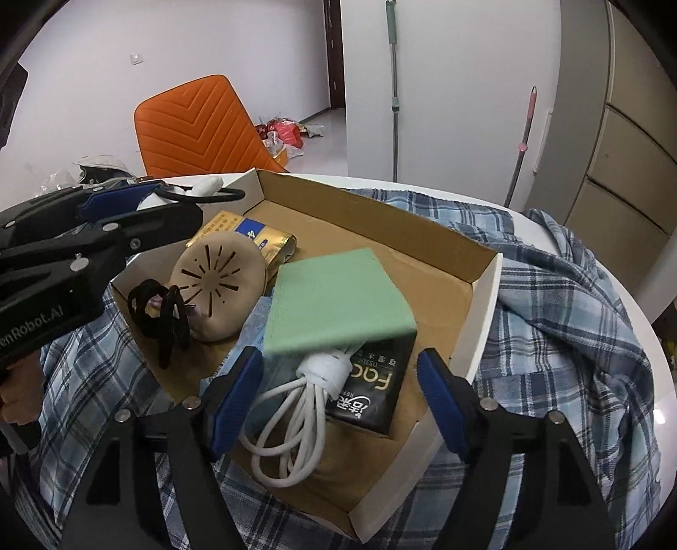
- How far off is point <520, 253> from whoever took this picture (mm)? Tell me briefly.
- Around 176mm.
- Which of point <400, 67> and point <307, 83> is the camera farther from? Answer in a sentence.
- Point <307, 83> sits farther back.
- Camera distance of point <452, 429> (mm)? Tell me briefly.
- Approximately 70mm.
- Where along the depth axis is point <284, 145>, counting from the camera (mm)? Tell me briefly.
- Roughly 2064mm.
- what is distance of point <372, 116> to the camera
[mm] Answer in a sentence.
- The depth is 1036mm.
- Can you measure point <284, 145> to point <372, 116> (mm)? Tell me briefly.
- ~1291mm
